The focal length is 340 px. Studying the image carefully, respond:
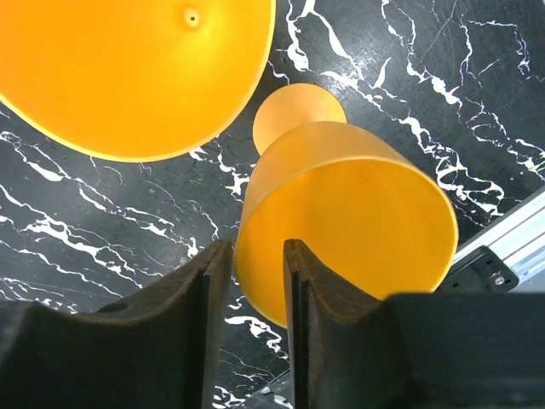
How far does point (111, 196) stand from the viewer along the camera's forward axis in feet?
0.951

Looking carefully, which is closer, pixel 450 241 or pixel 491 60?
pixel 450 241

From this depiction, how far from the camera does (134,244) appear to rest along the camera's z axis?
1.035ft

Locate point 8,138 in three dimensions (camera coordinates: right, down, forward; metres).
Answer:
(-0.209, -0.055, 0.261)

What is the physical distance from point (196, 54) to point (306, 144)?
81 millimetres

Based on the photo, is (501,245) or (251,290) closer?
(251,290)

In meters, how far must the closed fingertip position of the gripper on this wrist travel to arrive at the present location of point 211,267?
0.046

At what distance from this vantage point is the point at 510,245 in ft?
1.105

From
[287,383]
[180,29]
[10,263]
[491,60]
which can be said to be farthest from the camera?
[287,383]

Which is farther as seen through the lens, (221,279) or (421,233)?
(421,233)

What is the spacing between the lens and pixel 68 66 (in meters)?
0.115

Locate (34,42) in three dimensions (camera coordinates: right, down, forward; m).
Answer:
(-0.076, -0.052, 0.105)

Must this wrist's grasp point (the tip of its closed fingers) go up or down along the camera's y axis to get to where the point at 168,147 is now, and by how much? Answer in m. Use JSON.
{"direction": "up", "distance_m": 0.035}

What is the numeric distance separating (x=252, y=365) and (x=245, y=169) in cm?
25.9

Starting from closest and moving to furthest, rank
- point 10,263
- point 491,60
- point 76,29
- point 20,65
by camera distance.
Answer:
point 20,65 → point 76,29 → point 491,60 → point 10,263

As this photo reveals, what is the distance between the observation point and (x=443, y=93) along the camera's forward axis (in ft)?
0.847

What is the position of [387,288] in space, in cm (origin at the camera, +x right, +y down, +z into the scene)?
(5.1, 3.6, 14.8)

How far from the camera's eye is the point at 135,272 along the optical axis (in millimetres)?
332

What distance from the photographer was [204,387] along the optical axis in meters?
0.091

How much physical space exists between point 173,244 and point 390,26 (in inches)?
10.03

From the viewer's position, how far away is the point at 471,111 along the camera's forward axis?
0.266m

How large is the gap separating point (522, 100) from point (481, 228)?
122mm

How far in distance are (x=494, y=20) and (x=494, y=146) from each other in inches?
3.89

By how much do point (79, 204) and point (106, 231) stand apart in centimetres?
3.4

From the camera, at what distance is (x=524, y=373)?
2.9 centimetres

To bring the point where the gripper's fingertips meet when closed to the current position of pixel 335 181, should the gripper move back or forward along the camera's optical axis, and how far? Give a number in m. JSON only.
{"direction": "forward", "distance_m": 0.053}

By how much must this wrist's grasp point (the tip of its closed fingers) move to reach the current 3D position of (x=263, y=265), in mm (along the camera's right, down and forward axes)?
(4, 10, 7)
